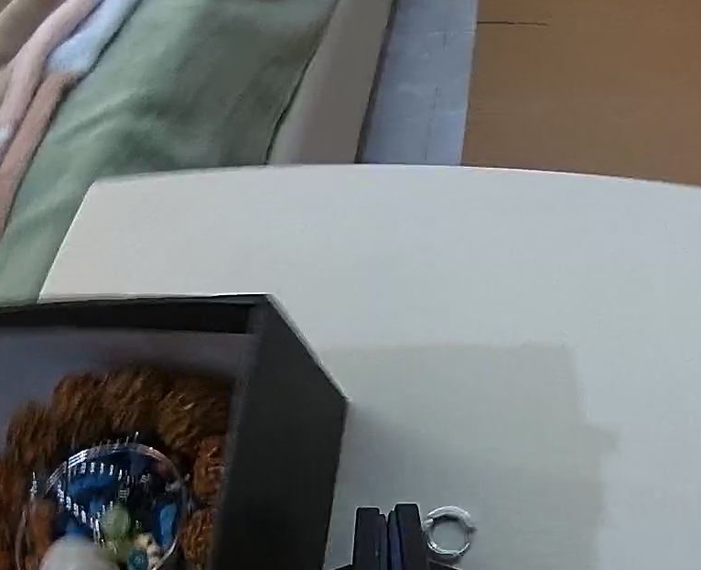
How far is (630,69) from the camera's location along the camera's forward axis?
78.2cm

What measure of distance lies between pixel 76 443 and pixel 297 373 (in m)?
0.07

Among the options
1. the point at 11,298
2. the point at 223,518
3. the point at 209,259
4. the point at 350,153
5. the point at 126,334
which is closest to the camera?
the point at 223,518

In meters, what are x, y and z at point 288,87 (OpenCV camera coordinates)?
(-0.054, -0.175, 0.474)

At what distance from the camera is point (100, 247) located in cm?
20.4

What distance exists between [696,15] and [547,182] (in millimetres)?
1007

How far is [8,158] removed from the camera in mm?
262

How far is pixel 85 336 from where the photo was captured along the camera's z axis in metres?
0.13

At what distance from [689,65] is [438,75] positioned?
1.388ft

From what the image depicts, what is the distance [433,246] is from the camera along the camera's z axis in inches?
6.53

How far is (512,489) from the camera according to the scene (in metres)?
0.12

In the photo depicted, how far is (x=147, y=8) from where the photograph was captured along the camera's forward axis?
33.8cm

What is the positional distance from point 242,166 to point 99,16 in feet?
0.50

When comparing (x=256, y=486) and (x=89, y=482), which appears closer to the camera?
(x=256, y=486)

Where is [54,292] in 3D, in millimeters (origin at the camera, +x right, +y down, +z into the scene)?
(-116, -1, 201)

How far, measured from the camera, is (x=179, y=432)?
12.6 centimetres

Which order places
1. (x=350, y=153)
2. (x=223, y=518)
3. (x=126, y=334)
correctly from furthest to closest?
(x=350, y=153)
(x=126, y=334)
(x=223, y=518)

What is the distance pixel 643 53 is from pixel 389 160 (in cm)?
48.0

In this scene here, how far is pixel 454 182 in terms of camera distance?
176 millimetres

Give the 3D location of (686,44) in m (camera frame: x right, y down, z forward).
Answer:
(0.566, -0.444, 0.790)

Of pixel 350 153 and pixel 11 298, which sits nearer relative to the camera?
pixel 11 298

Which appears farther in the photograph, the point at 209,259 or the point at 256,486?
the point at 209,259
